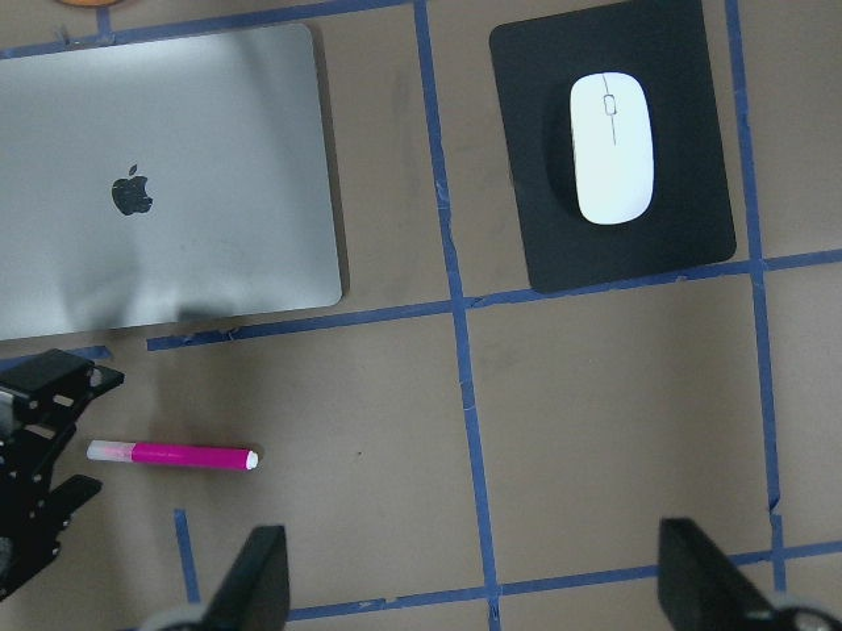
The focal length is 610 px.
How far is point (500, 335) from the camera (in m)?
0.49
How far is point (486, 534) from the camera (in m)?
0.50
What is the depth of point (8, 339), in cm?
48.9
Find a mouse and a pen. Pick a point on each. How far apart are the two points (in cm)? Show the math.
Mouse: pixel (609, 111), depth ≈ 45.1 cm
Pen: pixel (100, 450), depth ≈ 48.9 cm
Gap across the image ≈ 47.3 cm
Depth gap = 48.9 - 45.1 = 3.8 cm
Straight-line distance = √(gap across the image² + depth gap²) = √(47.3² + 3.8²) = 47.5 cm
